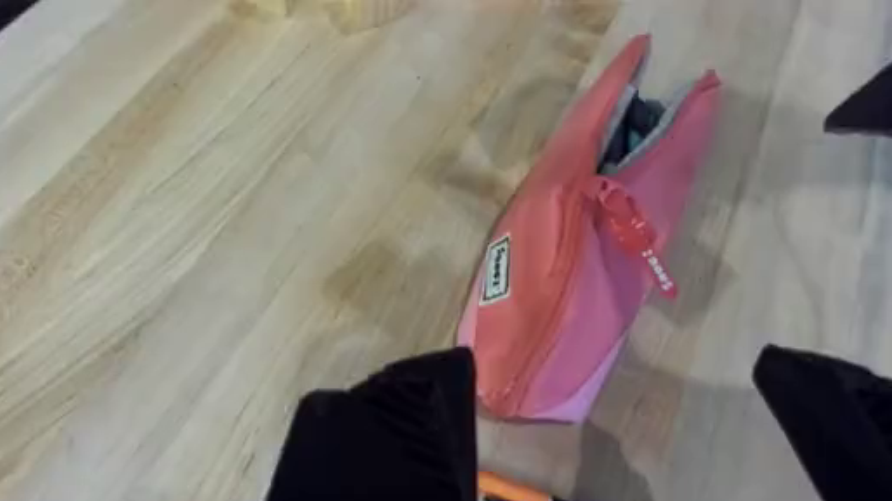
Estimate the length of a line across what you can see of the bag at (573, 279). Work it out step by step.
True size ≈ 20.8 cm
Endpoints: (493, 414), (690, 85)
Size in pixels = √((690 - 493)² + (414 - 85)²) = 383 px
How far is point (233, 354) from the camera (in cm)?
32.2
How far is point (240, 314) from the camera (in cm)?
33.1
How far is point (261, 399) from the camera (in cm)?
31.6
